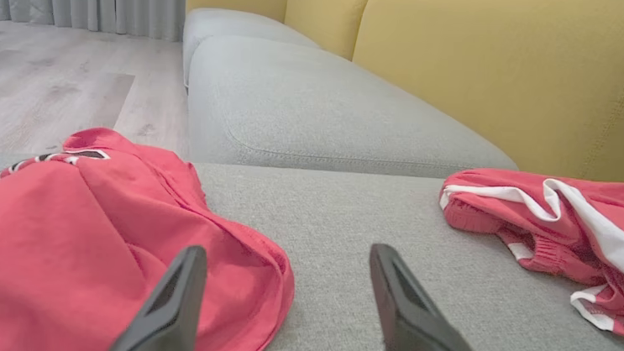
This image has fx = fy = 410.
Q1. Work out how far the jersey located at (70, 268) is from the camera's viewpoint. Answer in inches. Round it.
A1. 6

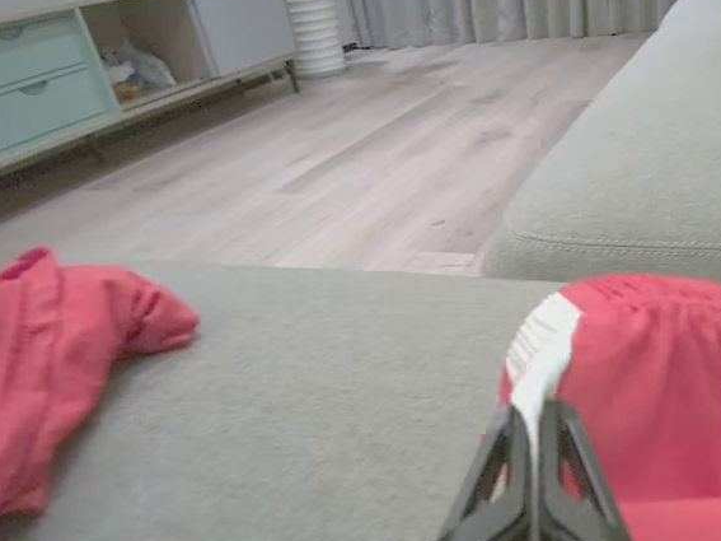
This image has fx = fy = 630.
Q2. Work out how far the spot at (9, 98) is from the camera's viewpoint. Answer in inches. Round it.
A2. 85

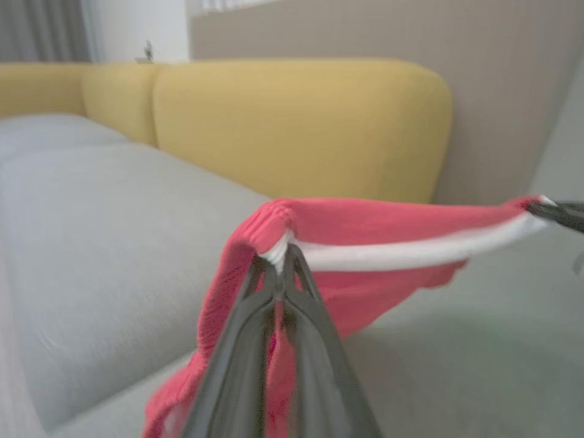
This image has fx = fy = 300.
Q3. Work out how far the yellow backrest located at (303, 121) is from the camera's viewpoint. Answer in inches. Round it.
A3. 28

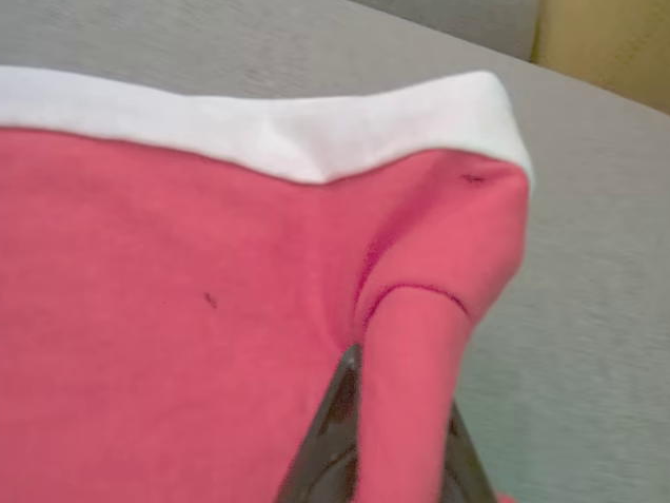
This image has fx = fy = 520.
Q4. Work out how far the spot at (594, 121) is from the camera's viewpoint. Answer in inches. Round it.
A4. 11

